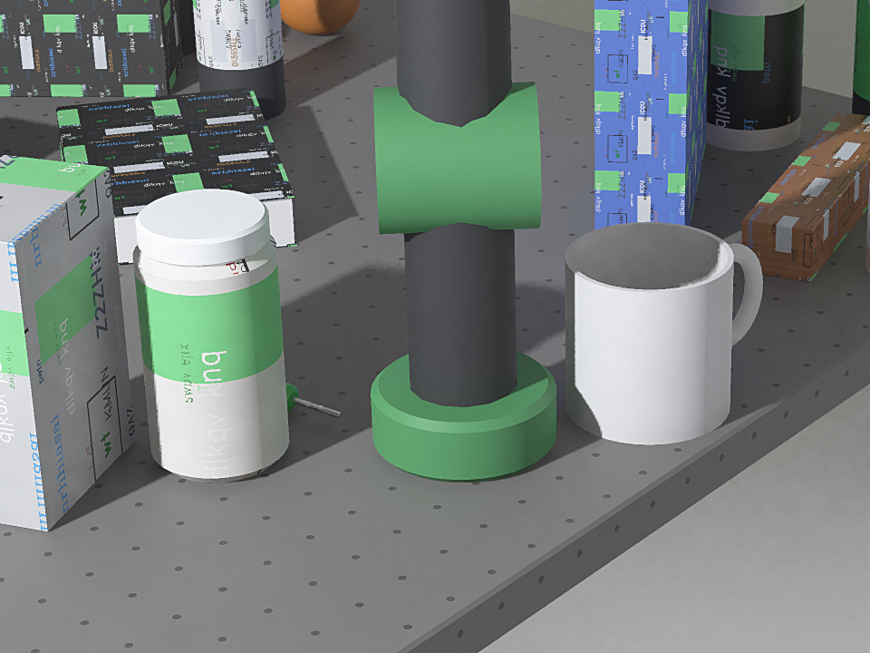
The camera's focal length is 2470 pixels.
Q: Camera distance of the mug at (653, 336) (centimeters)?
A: 126 cm
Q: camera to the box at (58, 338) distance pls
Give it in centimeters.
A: 121 cm
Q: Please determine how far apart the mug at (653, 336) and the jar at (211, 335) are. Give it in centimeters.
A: 23 cm
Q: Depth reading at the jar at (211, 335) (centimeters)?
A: 122 cm
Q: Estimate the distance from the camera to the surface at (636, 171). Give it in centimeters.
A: 148 cm
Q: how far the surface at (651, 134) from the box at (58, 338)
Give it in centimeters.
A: 42 cm
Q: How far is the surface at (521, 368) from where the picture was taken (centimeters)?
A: 130 cm
